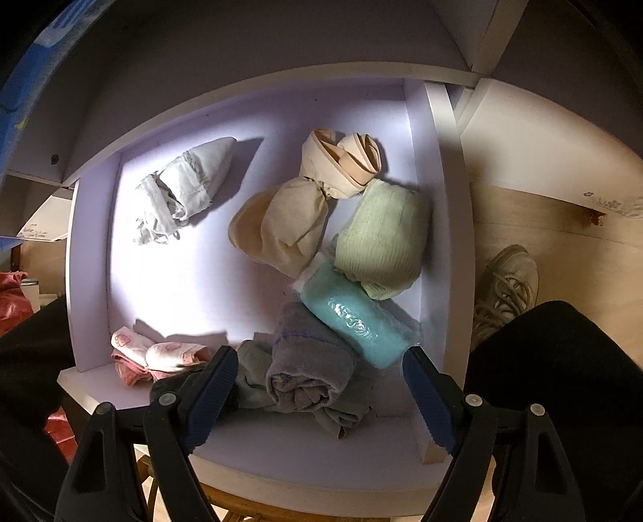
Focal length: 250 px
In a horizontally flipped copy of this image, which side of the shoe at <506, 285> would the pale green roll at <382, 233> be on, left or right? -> right
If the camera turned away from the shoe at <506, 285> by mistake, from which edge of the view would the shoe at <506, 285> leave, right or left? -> right
